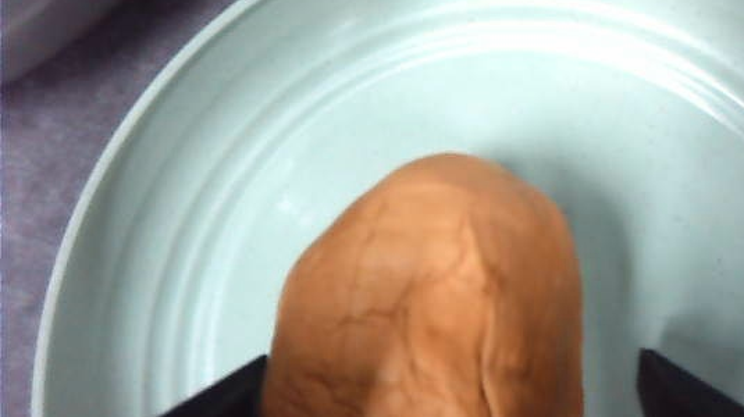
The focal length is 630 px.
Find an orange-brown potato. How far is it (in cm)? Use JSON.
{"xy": [422, 392], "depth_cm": 8.8}
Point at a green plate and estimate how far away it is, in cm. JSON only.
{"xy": [690, 96], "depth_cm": 13.9}
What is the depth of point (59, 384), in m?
0.149
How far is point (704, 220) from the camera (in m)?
0.137
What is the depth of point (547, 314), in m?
0.098
